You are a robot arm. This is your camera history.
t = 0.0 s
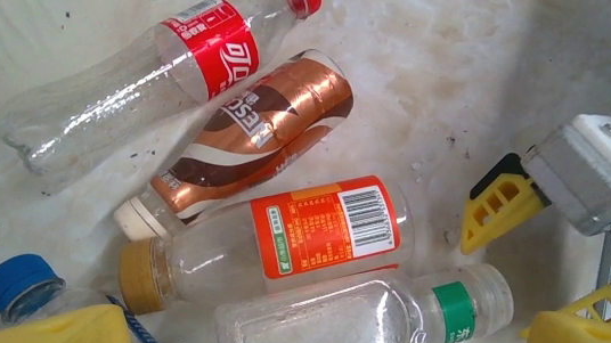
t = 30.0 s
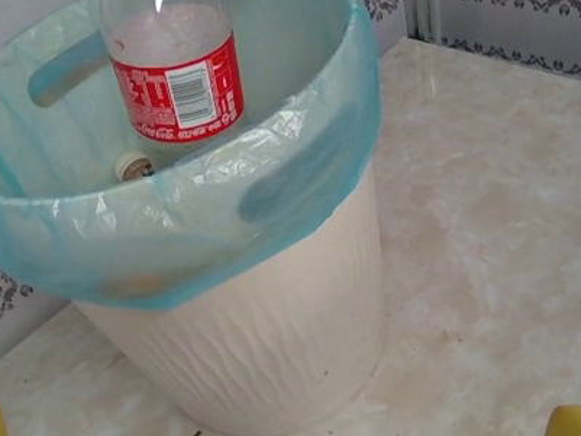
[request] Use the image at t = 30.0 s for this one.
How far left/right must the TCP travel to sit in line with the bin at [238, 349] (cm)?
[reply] 2.2 cm to the left
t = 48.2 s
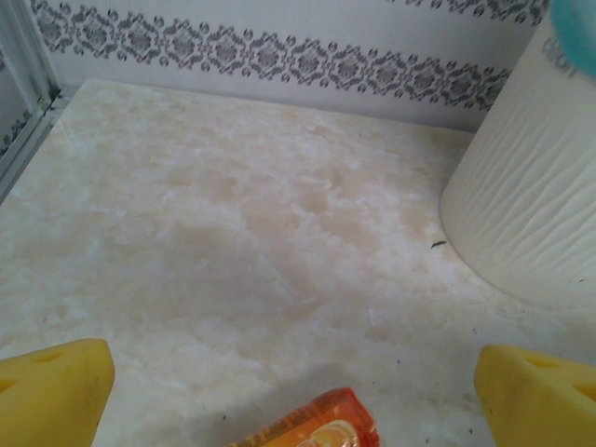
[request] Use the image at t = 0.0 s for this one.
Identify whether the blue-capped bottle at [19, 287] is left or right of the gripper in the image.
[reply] left
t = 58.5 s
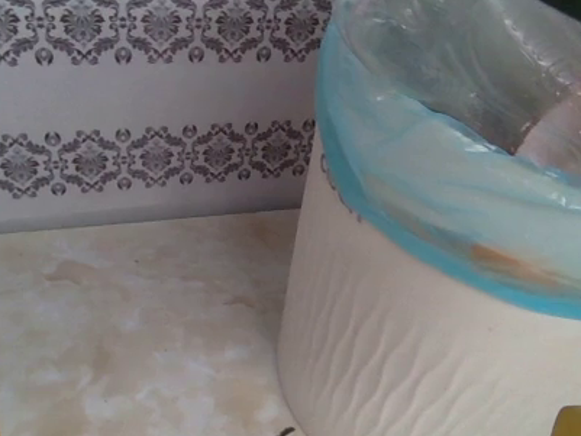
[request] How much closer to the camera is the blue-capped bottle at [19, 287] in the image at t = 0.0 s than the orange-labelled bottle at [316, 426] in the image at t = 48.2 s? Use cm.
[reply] 3.6 cm
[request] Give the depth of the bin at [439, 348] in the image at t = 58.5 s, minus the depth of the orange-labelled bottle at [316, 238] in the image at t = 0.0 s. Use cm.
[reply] 4.7 cm
